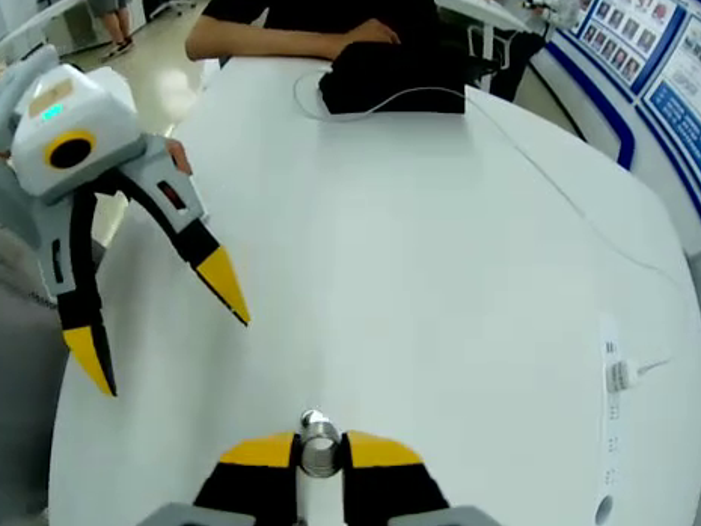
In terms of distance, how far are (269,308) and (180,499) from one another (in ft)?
0.569

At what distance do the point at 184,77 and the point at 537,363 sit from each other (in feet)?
6.794

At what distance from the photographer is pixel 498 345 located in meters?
0.269

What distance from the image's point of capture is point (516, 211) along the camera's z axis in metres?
0.360

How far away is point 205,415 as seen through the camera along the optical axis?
0.649 feet

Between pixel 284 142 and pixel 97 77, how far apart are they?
0.249 m

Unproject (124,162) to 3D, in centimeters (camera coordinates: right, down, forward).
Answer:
(-12.9, -6.2, 14.3)

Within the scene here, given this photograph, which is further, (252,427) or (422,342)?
(422,342)

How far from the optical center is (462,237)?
320mm

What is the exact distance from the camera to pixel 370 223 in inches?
12.06

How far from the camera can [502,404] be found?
0.243 meters

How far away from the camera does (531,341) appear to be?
0.278m

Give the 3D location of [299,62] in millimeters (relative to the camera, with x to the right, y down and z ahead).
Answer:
(-77, -336, 448)

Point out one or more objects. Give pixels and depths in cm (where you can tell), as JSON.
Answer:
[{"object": "small spring", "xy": [320, 440], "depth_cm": 10.7}, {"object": "person", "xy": [347, 0]}]

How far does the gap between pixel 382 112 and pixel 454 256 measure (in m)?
0.233

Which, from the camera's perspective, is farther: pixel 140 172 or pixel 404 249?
pixel 404 249

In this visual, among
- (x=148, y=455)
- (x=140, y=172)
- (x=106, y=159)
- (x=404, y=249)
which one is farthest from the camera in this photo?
(x=404, y=249)

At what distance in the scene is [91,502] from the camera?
0.436ft
